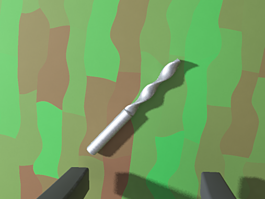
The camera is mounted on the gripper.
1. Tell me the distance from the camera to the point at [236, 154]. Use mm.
144
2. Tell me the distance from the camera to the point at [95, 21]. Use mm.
144
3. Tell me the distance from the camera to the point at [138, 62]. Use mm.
144
